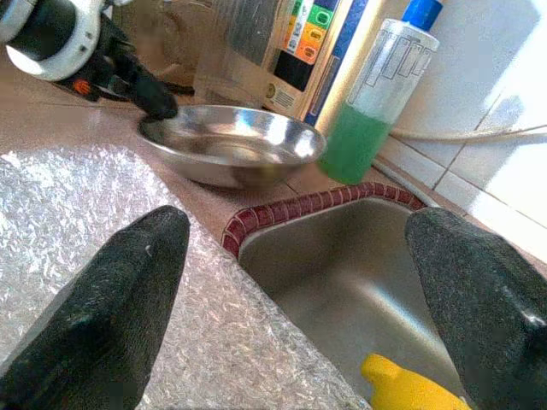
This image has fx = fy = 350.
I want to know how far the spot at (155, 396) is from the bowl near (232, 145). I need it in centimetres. 27.8 centimetres
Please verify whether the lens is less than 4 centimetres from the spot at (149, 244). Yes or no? no
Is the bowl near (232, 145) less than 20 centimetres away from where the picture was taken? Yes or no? no
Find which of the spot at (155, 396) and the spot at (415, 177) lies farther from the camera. the spot at (415, 177)
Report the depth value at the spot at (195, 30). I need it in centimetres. 39.6 centimetres
